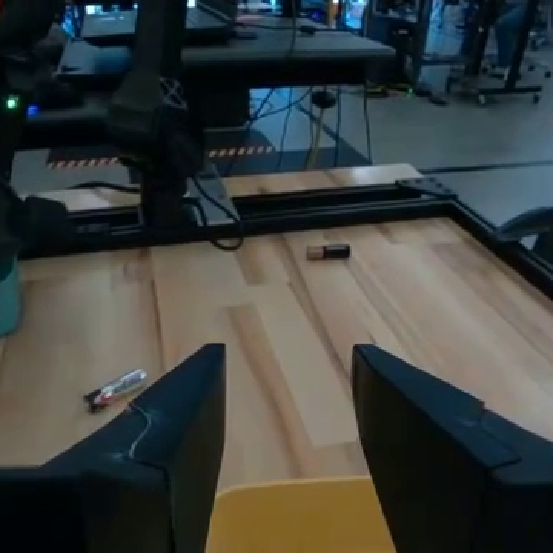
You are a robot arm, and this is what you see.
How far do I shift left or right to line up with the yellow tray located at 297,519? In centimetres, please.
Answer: 2.1cm right
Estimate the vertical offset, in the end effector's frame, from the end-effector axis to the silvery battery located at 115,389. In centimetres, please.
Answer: 15.8cm down
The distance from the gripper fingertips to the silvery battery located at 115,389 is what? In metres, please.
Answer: 0.301m
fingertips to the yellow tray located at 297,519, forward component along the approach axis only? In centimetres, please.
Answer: 11.3cm
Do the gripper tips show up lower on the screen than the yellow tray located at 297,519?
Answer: no
